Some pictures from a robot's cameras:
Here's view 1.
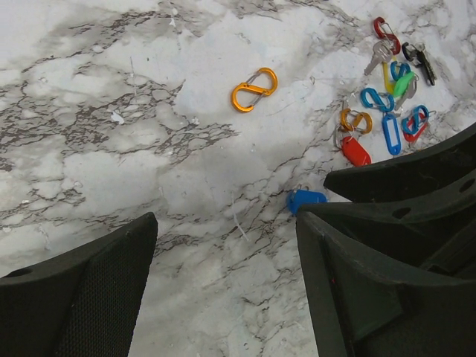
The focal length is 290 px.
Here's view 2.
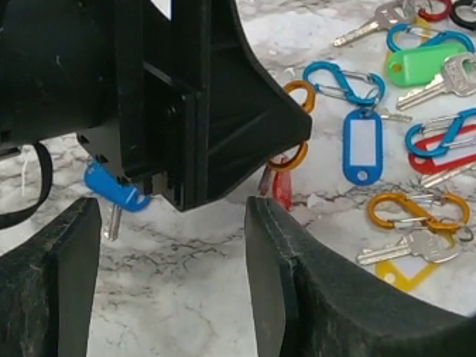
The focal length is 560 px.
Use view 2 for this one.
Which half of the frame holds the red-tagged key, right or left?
right

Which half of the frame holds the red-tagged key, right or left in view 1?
right

